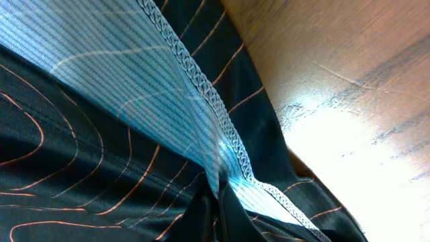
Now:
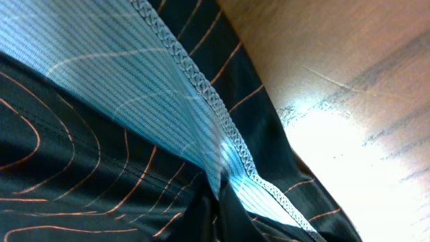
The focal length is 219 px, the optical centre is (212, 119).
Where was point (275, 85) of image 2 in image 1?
[283, 82]
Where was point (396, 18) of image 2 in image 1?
[411, 12]
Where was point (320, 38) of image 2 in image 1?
[331, 33]
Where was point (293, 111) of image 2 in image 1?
[302, 108]
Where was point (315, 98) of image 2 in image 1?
[325, 95]
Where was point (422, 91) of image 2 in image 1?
out of view
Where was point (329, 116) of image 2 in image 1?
[339, 113]
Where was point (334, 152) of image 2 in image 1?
[343, 151]
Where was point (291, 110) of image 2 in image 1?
[300, 107]
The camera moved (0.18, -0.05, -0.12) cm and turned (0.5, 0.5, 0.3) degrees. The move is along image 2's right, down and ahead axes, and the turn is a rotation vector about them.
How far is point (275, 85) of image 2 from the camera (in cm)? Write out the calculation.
Same point in image 1: (283, 82)
Lens distortion: small
Corrected for the turn = (283, 82) rotated by (-0.5, -0.5, -0.3) degrees = (281, 84)
Parallax in x = 281 - 275 = 6 px, too small to triangulate
Depth ≈ 7.2 cm
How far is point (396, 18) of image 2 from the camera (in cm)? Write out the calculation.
Same point in image 1: (411, 12)
Lens distortion: small
Corrected for the turn = (411, 12) rotated by (-0.5, -0.5, -0.3) degrees = (406, 14)
Parallax in x = 406 - 396 = 10 px
Pixels from centre = 406 - 212 = 194 px
Depth = (focal length * move right - pixels from centre * move ahead) / parallax = (219 * 0.18 - 194 * (-0.12)) / 10 = (39.42 - (-23.28)) / 10 = 62.7 / 10 = 6.3 cm
